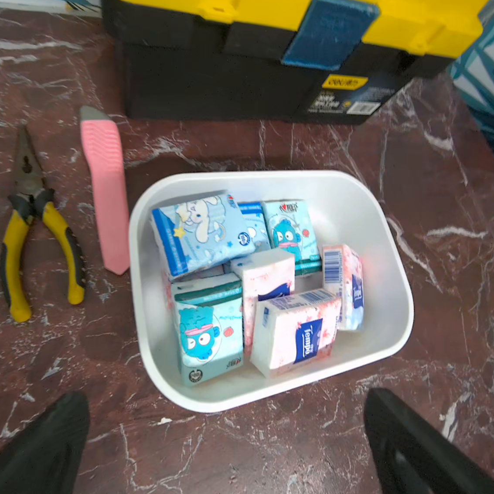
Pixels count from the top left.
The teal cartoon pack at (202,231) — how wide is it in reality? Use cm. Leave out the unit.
5.3
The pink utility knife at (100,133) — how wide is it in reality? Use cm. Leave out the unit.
2.8
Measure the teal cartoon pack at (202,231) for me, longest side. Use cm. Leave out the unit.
7.4
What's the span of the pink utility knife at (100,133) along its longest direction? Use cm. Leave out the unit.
15.4
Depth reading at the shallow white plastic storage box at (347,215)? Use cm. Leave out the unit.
32.0
